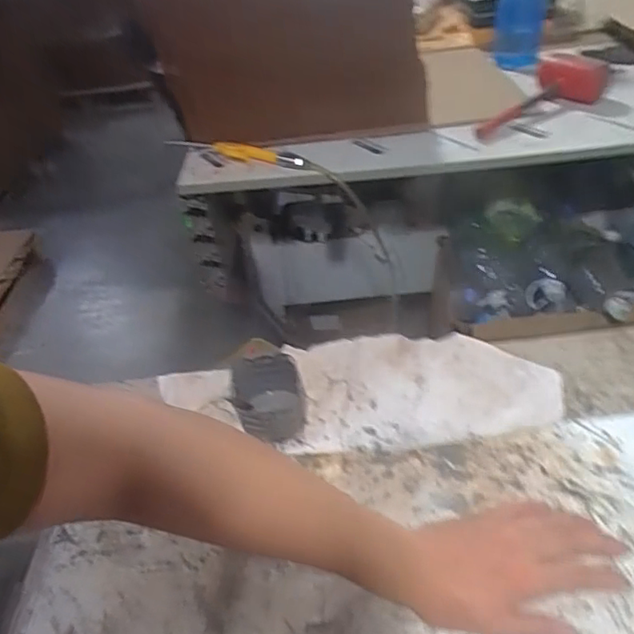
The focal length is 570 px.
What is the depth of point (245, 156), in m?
1.11
